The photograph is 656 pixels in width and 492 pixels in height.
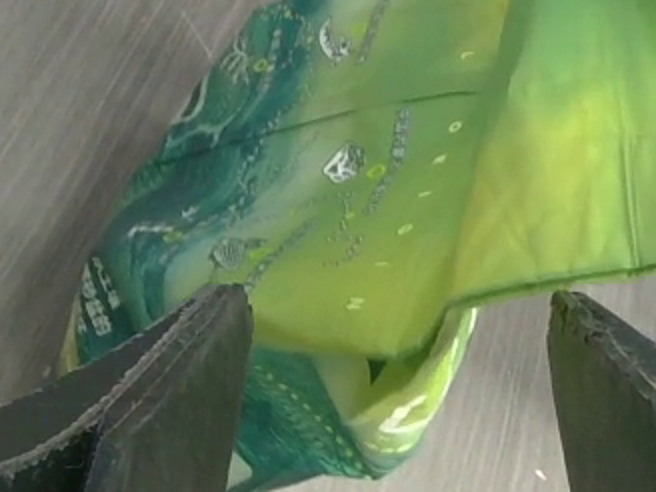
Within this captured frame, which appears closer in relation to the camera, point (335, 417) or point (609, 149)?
point (609, 149)

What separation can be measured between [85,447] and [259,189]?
166 millimetres

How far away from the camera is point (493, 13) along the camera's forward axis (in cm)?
22.7

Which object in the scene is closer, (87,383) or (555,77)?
(87,383)

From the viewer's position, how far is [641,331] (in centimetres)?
54.0

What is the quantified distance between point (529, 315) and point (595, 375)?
0.385 m

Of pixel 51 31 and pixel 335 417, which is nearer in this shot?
pixel 335 417

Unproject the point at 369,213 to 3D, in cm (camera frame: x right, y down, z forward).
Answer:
(1.1, -0.9, 20.7)

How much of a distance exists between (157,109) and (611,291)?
0.331 m

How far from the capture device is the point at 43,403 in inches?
3.63

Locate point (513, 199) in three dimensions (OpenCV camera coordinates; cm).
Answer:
(3.9, -1.0, 16.3)

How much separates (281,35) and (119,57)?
0.128 m

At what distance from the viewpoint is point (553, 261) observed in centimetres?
15.4

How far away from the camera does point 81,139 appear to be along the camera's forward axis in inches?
14.05

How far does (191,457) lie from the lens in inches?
4.41

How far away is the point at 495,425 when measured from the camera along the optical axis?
17.62 inches

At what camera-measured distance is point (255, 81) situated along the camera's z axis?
275mm

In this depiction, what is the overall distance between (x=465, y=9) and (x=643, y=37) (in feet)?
0.249

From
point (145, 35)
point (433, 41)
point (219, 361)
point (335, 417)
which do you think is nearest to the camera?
point (219, 361)

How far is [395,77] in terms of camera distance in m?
0.233

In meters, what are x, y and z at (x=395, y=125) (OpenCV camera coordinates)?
(0.019, -0.034, 0.221)

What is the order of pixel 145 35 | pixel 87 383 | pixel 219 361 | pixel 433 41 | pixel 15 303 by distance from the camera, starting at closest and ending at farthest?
pixel 87 383 → pixel 219 361 → pixel 433 41 → pixel 15 303 → pixel 145 35

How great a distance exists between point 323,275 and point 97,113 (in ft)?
0.668
